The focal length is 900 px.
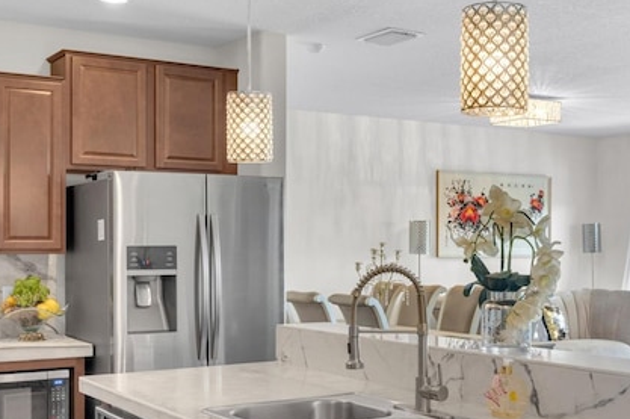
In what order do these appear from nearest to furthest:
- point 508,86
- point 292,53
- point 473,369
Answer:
point 508,86 → point 473,369 → point 292,53

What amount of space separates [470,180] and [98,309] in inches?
198

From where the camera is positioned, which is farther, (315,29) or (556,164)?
(556,164)

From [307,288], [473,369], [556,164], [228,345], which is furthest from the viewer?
[556,164]

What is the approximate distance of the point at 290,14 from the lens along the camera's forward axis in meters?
4.62

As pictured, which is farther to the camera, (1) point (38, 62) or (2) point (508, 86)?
(1) point (38, 62)

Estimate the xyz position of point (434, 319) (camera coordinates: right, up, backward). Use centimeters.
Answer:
(91, -84, -681)

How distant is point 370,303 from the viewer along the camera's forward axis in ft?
17.9

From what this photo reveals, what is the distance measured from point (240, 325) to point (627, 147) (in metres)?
6.03

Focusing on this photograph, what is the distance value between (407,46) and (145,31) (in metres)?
1.46

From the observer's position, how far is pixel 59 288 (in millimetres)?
4990

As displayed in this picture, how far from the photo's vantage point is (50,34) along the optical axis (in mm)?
5033

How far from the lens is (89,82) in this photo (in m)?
4.81

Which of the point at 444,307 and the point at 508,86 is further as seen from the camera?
the point at 444,307

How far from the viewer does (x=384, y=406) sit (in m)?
2.51

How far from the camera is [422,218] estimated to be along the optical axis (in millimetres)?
8464

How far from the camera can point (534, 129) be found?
9.10 meters

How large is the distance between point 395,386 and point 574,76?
3.84 meters

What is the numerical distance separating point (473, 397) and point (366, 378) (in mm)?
533

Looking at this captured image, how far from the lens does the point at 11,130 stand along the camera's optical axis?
4.62m

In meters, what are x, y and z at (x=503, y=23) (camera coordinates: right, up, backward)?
(0.43, 0.43, -2.07)

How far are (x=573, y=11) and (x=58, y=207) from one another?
2.76 metres

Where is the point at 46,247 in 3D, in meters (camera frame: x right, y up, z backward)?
(-1.36, -0.19, -4.68)
